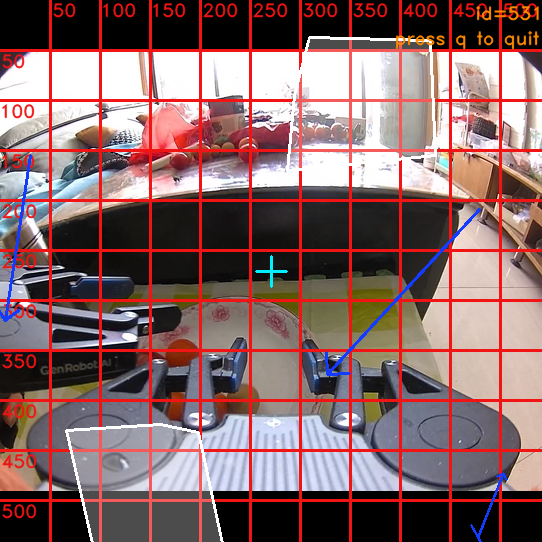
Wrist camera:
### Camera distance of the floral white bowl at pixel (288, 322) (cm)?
23.0 cm.

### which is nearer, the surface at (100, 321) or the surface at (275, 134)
The surface at (100, 321).

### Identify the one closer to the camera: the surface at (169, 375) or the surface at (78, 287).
The surface at (169, 375).

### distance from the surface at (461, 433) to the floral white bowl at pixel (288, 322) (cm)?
19.2 cm.

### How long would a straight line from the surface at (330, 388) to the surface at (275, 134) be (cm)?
39.7 cm.

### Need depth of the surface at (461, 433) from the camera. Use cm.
4.1 cm.

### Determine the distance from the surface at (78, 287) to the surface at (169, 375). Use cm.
12.0 cm.

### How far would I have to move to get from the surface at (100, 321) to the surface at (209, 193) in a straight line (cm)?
17.3 cm.

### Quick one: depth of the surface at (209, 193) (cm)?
23.3 cm.

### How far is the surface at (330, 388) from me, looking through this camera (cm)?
9.3 cm.

